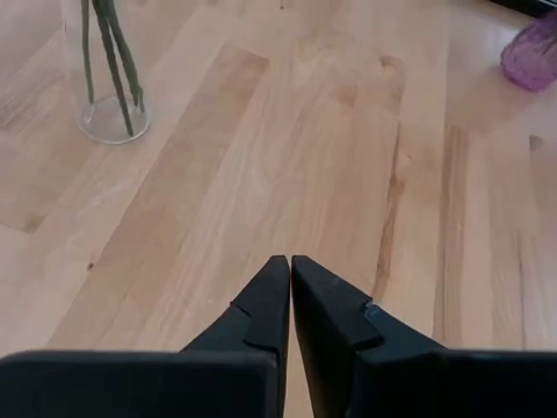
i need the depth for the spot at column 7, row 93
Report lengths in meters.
0.291
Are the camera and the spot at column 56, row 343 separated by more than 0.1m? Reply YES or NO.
YES
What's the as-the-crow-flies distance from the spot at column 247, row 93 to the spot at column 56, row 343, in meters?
0.255
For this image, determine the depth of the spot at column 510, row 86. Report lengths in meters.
0.455
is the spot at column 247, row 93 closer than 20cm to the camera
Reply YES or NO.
NO
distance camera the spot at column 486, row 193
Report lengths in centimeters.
35.7
